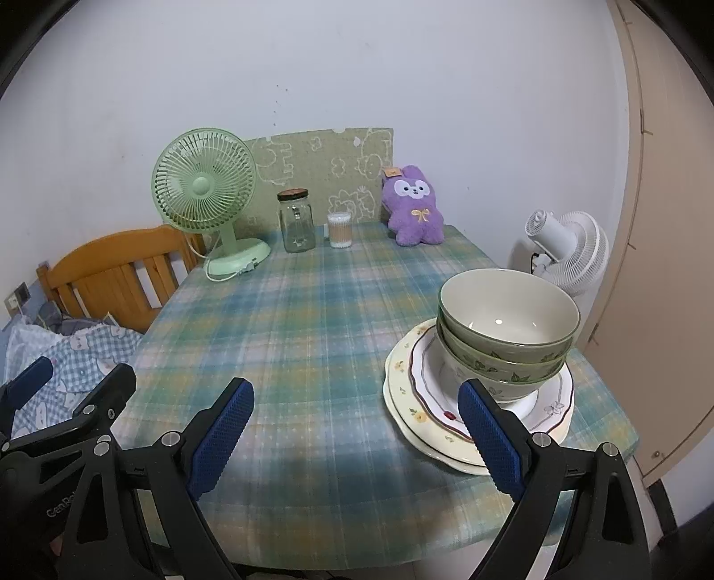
The distance from the camera to the table at x=290, y=321 is 16.0 inches.
Weighing the surface at x=425, y=319 against the surface at x=511, y=415 for camera distance, the nearer is the surface at x=511, y=415.
The distance from the camera to the green fan at x=209, y=196 comes out to 16.8 inches.
By my estimate, the surface at x=453, y=449 is 7.4 inches from the camera.
In camera coordinates, the surface at x=277, y=366 has a depth of 13.1 inches.
